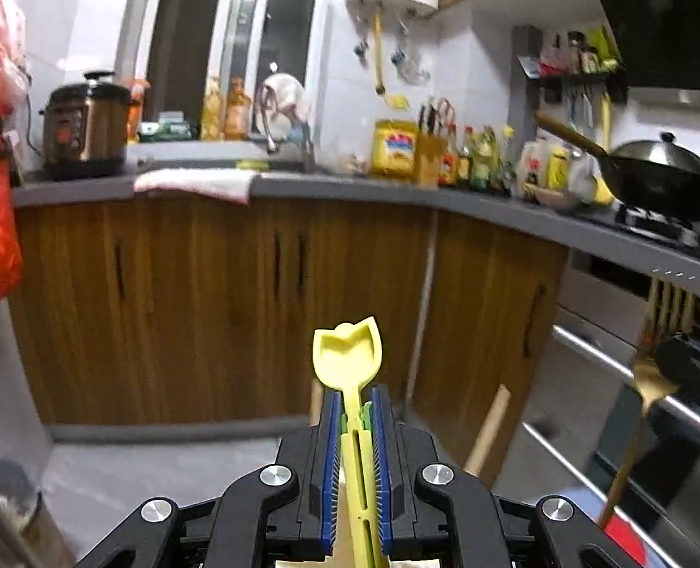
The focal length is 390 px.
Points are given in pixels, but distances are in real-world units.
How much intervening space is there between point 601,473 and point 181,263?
1013mm

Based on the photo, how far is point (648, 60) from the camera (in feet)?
2.33

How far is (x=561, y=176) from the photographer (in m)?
1.20

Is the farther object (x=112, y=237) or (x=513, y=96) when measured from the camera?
(x=513, y=96)

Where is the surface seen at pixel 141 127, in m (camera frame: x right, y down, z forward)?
(-0.795, -0.607, 1.253)

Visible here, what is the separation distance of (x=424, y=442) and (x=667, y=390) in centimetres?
12.9

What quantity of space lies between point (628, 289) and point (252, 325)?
871 millimetres

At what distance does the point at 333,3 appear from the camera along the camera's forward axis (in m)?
1.29

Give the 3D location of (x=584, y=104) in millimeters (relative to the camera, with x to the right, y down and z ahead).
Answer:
(789, -625, 1048)

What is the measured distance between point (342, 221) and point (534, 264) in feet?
1.61

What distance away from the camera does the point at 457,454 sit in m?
0.96

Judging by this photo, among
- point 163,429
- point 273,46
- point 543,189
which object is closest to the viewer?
point 163,429

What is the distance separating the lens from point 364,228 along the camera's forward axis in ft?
3.35

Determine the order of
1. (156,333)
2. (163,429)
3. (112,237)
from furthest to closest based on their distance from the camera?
(163,429)
(156,333)
(112,237)

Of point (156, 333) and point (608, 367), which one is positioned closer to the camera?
point (608, 367)

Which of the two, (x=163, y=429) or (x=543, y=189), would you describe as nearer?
(x=163, y=429)

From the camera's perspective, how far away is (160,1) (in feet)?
3.86

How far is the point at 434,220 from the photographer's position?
1.07 meters

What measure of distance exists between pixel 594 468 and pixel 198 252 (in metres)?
0.97

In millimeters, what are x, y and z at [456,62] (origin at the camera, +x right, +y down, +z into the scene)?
(415, -888, 1332)

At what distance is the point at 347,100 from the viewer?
56.01 inches

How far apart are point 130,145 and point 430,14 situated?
1.31m

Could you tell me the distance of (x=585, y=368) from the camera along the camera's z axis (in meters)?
0.58
